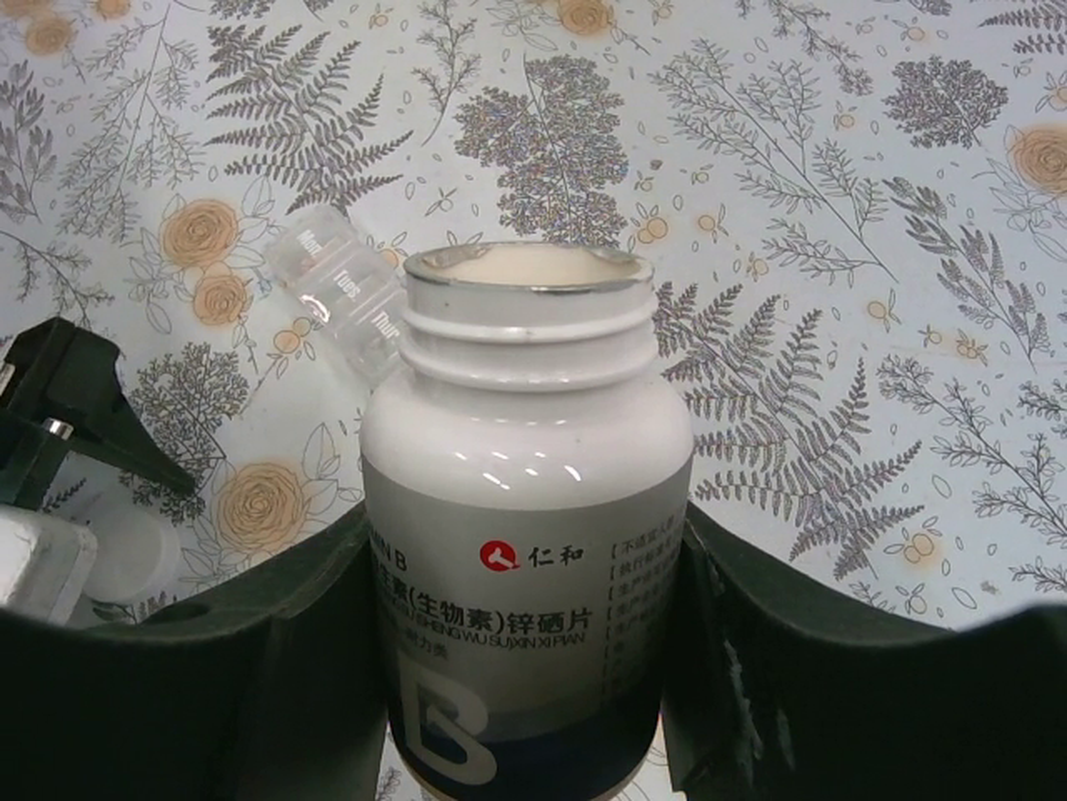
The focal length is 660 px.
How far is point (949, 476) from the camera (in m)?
0.27
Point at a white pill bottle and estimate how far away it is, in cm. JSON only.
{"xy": [527, 443], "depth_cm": 8.0}
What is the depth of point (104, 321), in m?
0.31
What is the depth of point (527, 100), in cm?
34.4
